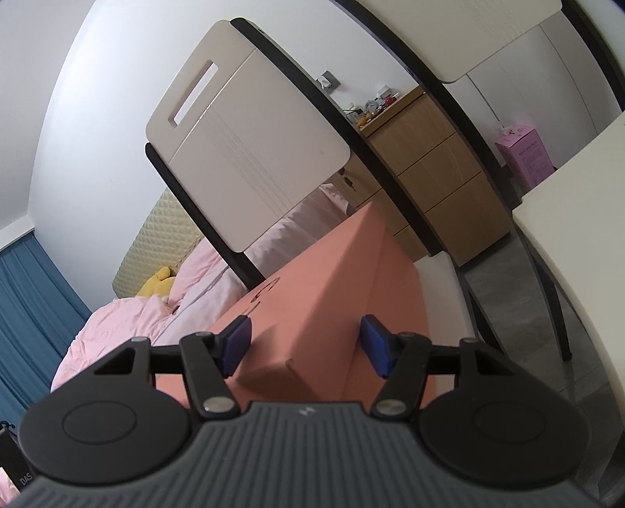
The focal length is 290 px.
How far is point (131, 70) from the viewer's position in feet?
4.09

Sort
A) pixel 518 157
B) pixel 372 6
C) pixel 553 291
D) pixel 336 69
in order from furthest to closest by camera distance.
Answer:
pixel 336 69 → pixel 518 157 → pixel 553 291 → pixel 372 6

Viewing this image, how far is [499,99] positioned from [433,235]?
903 mm

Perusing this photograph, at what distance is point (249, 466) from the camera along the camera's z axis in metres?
0.04

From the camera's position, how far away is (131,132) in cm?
141.5

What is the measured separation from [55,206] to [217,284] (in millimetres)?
2519

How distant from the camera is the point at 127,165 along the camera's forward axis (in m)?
1.52

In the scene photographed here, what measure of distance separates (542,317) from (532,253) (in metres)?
0.38

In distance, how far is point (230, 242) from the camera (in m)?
0.54

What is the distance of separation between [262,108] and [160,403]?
436 mm

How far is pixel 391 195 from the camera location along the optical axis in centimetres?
38.9

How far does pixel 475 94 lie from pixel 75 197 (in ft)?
8.90

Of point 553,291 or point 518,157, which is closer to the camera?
point 553,291

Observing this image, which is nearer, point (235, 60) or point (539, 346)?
point (235, 60)

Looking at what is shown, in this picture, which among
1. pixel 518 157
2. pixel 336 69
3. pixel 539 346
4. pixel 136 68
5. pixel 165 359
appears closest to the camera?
pixel 165 359

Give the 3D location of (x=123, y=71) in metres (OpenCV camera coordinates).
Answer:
(-1.097, -1.091, 1.256)

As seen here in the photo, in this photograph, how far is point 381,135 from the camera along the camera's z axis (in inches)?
29.92

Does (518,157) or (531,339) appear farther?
(518,157)

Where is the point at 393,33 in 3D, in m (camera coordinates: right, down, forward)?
(0.118, -0.289, 0.292)

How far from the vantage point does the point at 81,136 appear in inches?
60.07

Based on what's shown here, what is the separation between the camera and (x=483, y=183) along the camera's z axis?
753 millimetres

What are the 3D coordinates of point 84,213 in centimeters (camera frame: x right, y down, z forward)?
(-175.0, -30.9, 181.7)

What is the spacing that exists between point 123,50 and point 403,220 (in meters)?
1.84
